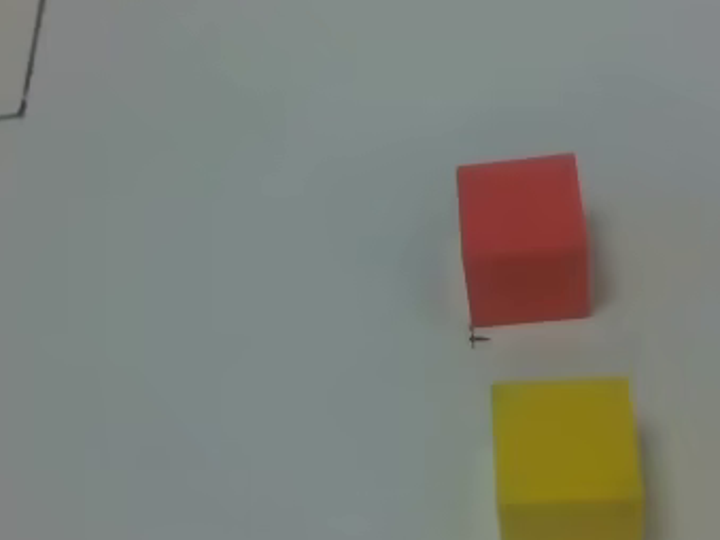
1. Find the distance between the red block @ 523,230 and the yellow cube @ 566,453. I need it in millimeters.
My estimate is 83 millimeters.
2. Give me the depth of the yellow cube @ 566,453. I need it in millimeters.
It's 359 millimeters away.
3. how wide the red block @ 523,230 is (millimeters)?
39 millimeters wide.
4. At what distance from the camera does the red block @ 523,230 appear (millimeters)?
410 millimeters or so.
